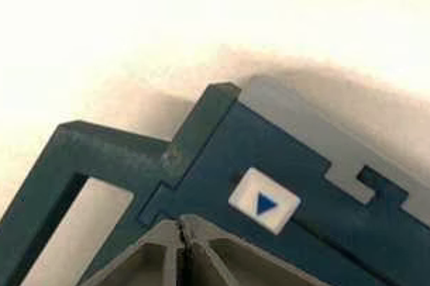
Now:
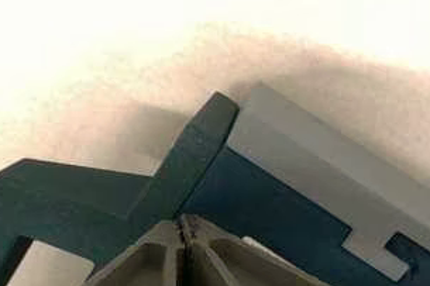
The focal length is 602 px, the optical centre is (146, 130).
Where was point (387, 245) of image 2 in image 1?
[358, 176]
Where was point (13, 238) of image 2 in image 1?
[71, 175]
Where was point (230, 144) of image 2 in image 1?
[240, 100]
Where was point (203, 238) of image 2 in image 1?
on the gripper
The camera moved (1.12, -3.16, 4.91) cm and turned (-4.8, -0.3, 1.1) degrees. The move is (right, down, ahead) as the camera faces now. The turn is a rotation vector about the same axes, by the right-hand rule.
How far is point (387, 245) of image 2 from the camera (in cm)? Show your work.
Same point in image 1: (358, 176)
Lens distortion: small
Corrected for the turn = (358, 176) rotated by (4.8, 0.3, -1.1) degrees = (361, 121)
Shift in y = 121 - 245 = -124 px
Pixels from centre = 121 - 130 = -9 px
Depth = (focal length * move down - pixels from centre * move ahead) / shift = (602 * (-3.16) - (-9) * 4.91) / (-124) = (-1902.32 - (-44.19)) / (-124) = -1858.13 / (-124) = 15.0 cm
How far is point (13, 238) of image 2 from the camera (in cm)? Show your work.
Same point in image 1: (71, 175)
Lens distortion: small
Corrected for the turn = (71, 175) rotated by (4.8, 0.3, -1.1) degrees = (75, 126)
Shift in y = 126 - 238 = -112 px
Pixels from centre = 126 - 130 = -4 px
Depth = (focal length * move down - pixels from centre * move ahead) / shift = (602 * (-3.16) - (-4) * 4.91) / (-112) = (-1902.32 - (-19.64)) / (-112) = -1882.68 / (-112) = 16.8 cm
